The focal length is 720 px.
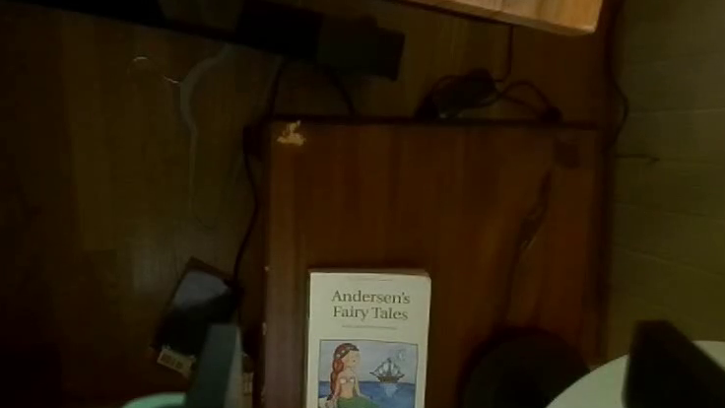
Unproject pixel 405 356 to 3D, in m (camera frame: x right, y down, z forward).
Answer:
(0.045, 0.161, 0.760)

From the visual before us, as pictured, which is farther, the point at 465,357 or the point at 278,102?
the point at 278,102

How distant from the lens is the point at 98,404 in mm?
1240

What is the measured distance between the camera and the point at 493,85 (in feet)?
4.280

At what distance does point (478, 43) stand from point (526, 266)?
609 millimetres

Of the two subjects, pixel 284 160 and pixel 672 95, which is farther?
pixel 672 95

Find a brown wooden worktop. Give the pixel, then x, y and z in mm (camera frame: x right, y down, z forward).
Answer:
(417, 195), at (57, -8, 780)

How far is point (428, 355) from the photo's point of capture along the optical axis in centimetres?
76.6

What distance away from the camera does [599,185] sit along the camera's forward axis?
2.711 feet

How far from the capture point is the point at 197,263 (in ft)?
4.124

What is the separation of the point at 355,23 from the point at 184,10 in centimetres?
26.2

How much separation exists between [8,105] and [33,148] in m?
0.078

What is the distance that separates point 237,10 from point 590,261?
0.645 m

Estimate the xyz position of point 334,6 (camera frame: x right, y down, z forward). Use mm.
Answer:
(-50, -333, 1258)

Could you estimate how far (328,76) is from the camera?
4.162 feet

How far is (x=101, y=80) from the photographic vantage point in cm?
119.3

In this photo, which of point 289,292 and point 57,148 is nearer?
point 289,292

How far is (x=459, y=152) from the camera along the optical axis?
30.88 inches
